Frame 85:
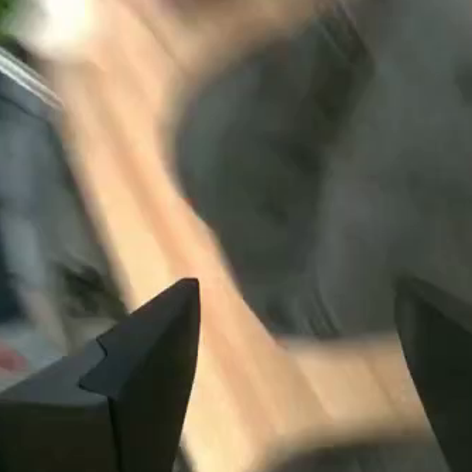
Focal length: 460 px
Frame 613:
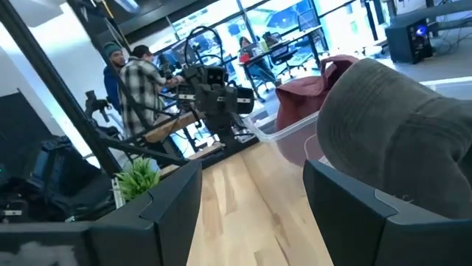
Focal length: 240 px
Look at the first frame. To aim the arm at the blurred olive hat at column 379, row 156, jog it 4.8 centimeters right and 0.7 centimeters up.
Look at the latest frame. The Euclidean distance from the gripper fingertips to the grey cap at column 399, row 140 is 17.5 centimeters.
